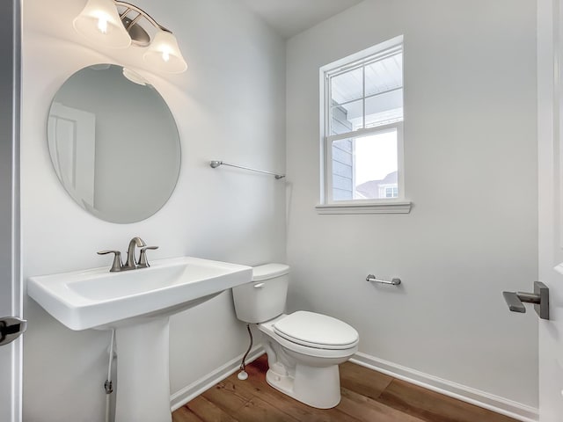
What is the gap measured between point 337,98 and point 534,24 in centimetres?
115

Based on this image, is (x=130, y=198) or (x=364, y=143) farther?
(x=364, y=143)

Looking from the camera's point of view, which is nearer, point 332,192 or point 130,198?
point 130,198

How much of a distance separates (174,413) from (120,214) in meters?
1.08

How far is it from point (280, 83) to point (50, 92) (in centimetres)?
159

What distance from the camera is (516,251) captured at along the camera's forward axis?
1.39 metres

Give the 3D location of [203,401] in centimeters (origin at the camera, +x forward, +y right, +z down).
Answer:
(153, -44, 107)

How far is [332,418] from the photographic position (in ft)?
4.67

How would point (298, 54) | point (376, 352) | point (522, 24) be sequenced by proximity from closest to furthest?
point (522, 24)
point (376, 352)
point (298, 54)

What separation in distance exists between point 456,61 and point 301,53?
1.14 metres

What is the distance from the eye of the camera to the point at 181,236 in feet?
4.98

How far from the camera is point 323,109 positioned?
84.4 inches

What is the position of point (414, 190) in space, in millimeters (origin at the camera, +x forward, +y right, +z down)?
(1692, 826, -128)

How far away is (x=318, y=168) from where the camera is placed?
6.89ft

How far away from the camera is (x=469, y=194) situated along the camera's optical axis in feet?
4.98

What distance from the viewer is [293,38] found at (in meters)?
2.26

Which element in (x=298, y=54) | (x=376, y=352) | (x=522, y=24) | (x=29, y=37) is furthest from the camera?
(x=298, y=54)

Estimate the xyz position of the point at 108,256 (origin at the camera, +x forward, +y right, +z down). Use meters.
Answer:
(1.26, -0.80, 0.21)

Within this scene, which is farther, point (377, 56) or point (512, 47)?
point (377, 56)

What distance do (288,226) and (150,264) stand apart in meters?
1.19

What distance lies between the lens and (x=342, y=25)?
1992mm

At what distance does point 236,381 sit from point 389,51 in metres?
2.42

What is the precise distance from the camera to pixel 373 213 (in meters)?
1.84
